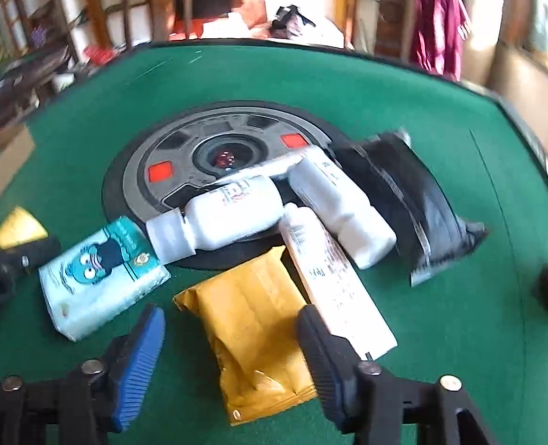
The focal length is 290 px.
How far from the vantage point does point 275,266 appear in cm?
13.8

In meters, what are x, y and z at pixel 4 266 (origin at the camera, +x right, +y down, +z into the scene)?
(-0.145, 0.023, 0.106)

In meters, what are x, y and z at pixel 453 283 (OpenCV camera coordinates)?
(0.123, 0.038, 0.167)

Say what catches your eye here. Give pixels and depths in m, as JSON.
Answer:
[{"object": "teal tissue pack", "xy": [101, 273], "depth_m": 0.141}, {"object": "long tube", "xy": [333, 283], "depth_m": 0.152}, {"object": "yellow-orange packet", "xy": [252, 325], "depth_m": 0.119}, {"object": "black pouch", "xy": [409, 197], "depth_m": 0.167}, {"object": "jar", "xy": [18, 233], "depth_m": 0.139}]

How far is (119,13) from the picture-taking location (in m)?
1.876

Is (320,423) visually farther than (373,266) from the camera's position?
No

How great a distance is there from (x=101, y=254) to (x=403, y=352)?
18.2cm

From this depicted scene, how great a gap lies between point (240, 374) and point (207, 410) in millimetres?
34

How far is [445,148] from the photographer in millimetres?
276

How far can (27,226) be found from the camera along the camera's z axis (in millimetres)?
145

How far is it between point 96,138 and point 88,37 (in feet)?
9.554

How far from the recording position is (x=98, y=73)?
1.559ft

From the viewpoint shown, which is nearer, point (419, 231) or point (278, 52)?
point (419, 231)

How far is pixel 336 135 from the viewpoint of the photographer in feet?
0.895

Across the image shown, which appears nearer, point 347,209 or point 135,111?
point 347,209

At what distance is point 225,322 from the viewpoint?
118 millimetres

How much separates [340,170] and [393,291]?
82 millimetres

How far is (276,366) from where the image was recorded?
4.31 inches
